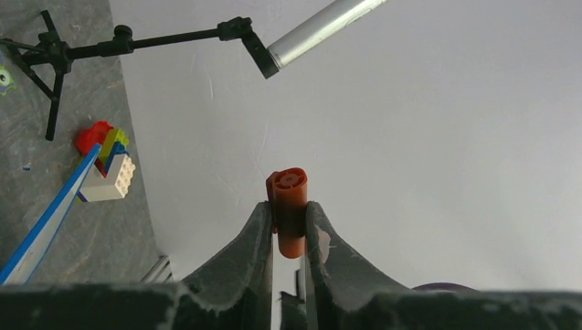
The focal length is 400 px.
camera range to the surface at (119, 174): 588 mm
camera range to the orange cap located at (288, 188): 132 mm
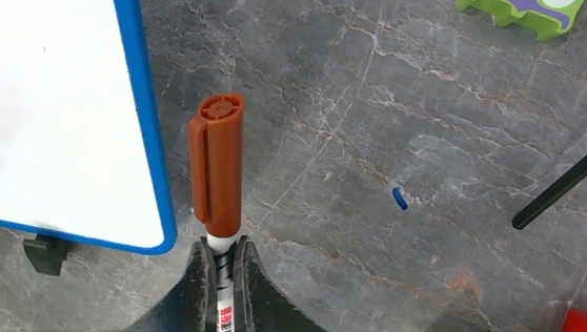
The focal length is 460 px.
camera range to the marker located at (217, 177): 115 mm
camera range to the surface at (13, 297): 252 mm
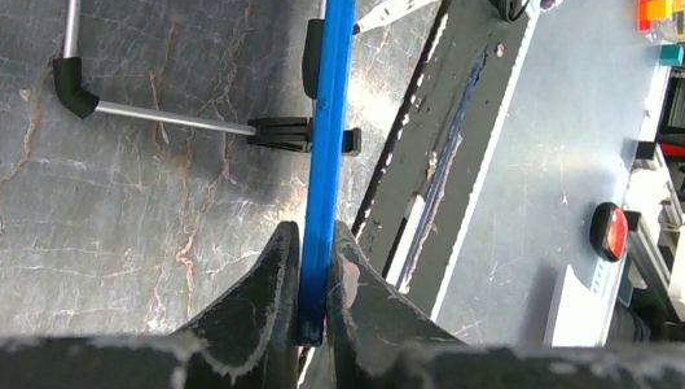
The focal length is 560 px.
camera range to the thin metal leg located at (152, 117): 251 mm
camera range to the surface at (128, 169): 249 mm
